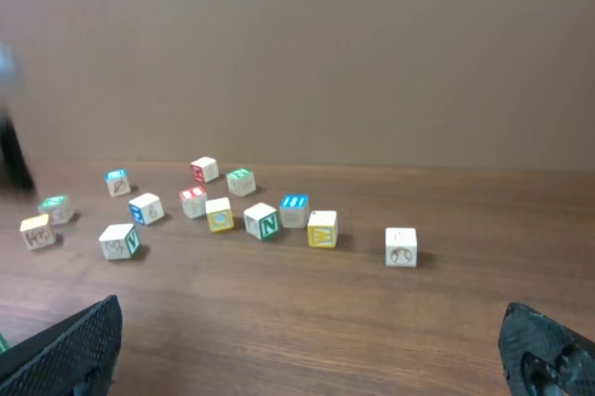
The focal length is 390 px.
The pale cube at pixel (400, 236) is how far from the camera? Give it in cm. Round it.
40 cm or so.
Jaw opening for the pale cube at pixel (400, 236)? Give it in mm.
Roughly 30 mm.
